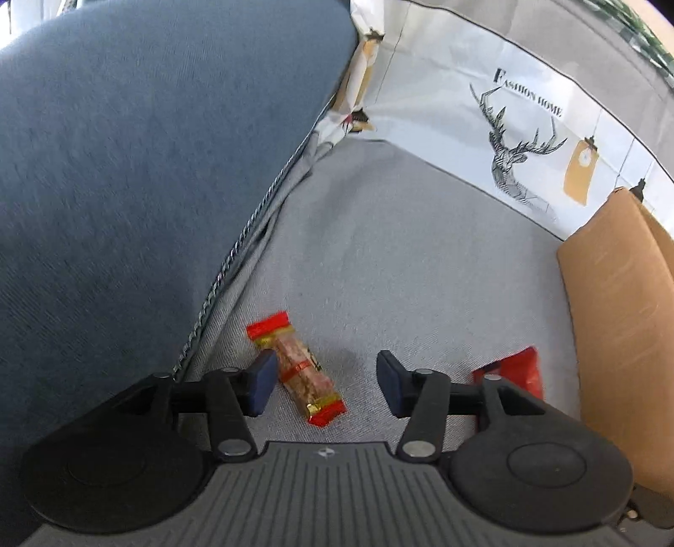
### depth of the sofa seat located at [400, 252]
(in inches) A rough figure will do. Use a full sentence.
The range from the camera to the sofa seat located at [400, 252] is 10 inches.

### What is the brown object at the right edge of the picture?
A cardboard box

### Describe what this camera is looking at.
A black gripper is pointed at a grey fabric-covered seat with a blue-grey padded side on the left. A small wrapped snack lies on the seat, with a red packet partly hidden behind the right finger and a brown box on the right. At the back is a pale printed fabric with a deer's head and hanging lamps on it.

### Less than 10 inches from the camera: is that where the small candy bar located at [294, 366] is? Reply YES or NO.
YES.

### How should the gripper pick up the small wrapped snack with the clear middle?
Close the fingers gently across its narrow sides so the snack inside isn't crushed.

